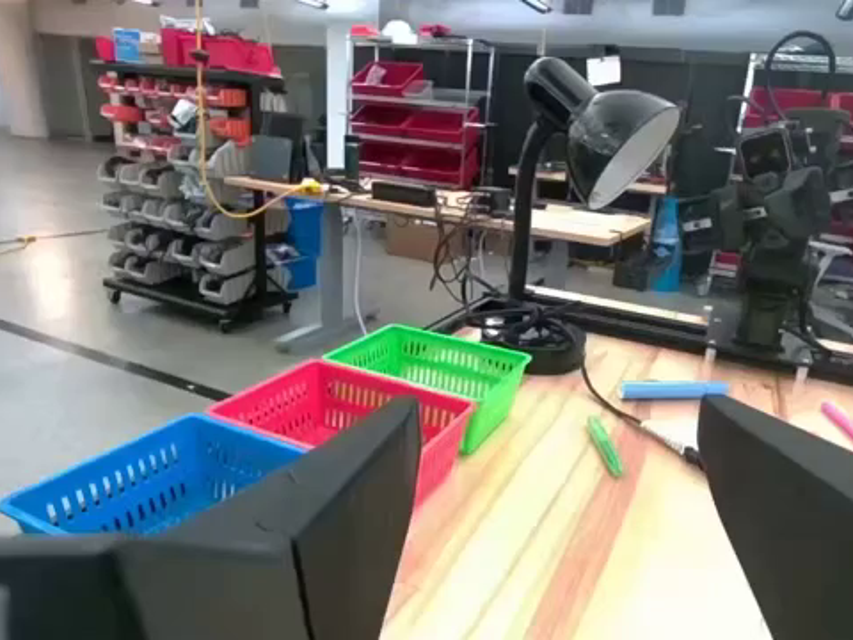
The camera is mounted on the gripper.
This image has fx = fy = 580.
Query: Along the tool's up/down axis, how far is the blue bin located at (146, 486) from the gripper's pointing line (centimetres)? Use signs: + is down.
Result: 15.3
Query: Would the gripper still be short of the blue bin located at (146, 486) after advancing 10 cm in the direction it points? Yes or no?
Result: Yes.
Query: Determine the left-right offset of the blue bin located at (146, 486) from the fingertips. Use centimetres. Positive means left.
Result: 23.2
